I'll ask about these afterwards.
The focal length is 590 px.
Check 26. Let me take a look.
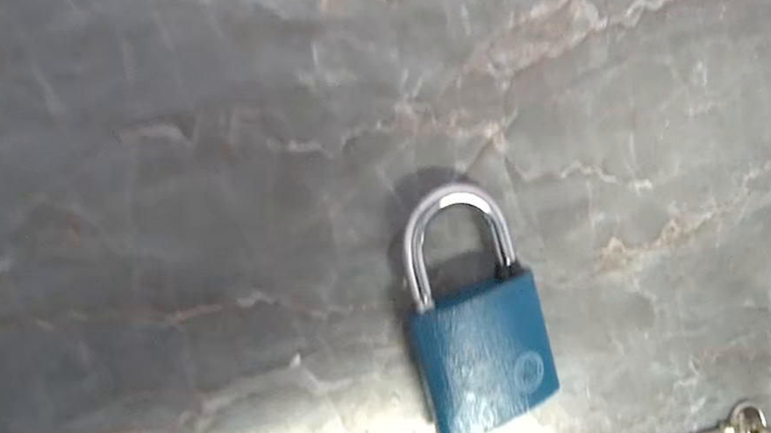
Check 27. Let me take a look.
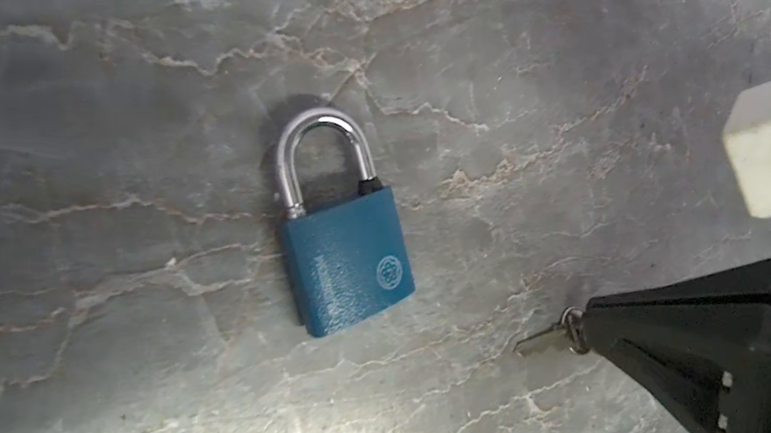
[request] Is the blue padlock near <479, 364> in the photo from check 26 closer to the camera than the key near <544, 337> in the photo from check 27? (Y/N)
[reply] Y
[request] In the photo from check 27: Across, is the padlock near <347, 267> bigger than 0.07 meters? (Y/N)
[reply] N
